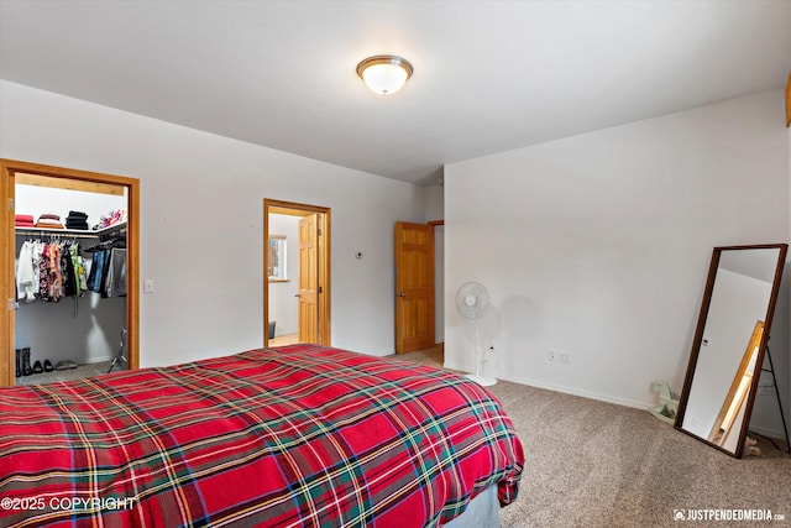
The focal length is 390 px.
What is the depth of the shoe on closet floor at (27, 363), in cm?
428.1
